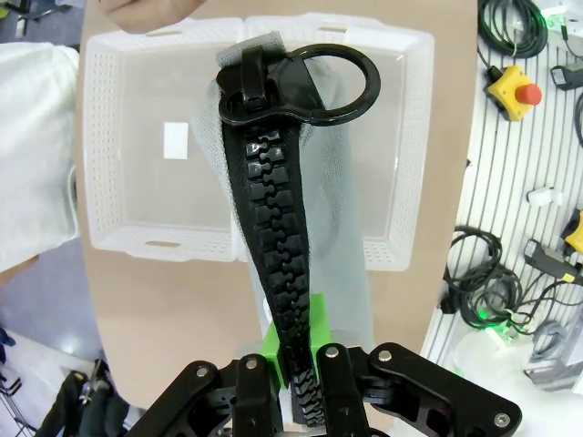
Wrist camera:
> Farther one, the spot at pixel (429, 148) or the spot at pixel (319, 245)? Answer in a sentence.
Seen from the camera, of the spot at pixel (429, 148) and the spot at pixel (319, 245) the further one is the spot at pixel (429, 148).
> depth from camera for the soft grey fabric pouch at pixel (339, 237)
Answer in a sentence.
The soft grey fabric pouch at pixel (339, 237) appears at a camera distance of 0.177 meters.
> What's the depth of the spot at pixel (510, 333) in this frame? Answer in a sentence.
As far as I can tell, the spot at pixel (510, 333) is 0.554 meters from the camera.
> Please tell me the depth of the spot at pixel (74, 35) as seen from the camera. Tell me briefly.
The depth of the spot at pixel (74, 35) is 1.100 meters.
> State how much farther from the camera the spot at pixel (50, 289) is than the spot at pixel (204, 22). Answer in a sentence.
The camera's distance to the spot at pixel (50, 289) is greater than its distance to the spot at pixel (204, 22) by 1.175 meters.
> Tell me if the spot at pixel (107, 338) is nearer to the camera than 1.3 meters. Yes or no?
Yes.
